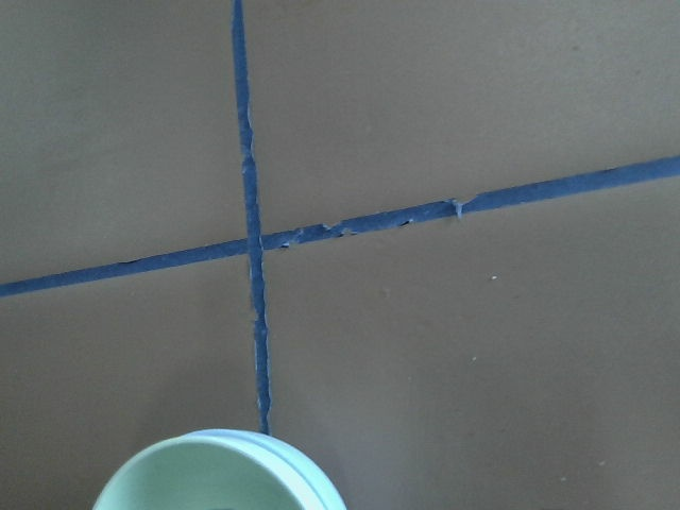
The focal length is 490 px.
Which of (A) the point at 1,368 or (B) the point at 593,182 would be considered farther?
(A) the point at 1,368

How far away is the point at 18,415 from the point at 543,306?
0.366 m

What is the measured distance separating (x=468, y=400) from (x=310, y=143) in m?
0.180

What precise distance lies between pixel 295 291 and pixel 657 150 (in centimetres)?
21.1

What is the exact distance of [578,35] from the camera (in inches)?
10.69

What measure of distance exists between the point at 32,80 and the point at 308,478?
38.3cm

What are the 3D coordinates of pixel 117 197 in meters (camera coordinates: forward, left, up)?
(0.357, 0.162, 0.041)

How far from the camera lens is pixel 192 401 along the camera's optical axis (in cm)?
31.4

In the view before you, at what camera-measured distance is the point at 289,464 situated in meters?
0.247

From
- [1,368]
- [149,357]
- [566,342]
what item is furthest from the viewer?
[1,368]

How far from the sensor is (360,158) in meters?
0.302

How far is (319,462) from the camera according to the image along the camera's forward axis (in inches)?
11.16

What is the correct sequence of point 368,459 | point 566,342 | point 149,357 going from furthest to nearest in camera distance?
point 149,357, point 368,459, point 566,342

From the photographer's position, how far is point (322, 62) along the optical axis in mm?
320

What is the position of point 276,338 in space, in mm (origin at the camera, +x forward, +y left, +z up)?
(302, 40, -52)

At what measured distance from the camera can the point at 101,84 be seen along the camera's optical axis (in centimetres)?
37.8

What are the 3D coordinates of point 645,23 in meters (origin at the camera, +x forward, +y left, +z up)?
(0.261, -0.163, 0.123)

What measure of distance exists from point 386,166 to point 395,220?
0.112ft

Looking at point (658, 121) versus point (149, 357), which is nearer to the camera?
point (658, 121)

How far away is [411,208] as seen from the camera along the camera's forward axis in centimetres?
28.7

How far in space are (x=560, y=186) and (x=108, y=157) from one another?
30.9cm

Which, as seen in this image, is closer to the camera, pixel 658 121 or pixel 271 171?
pixel 658 121

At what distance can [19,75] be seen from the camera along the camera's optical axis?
409mm
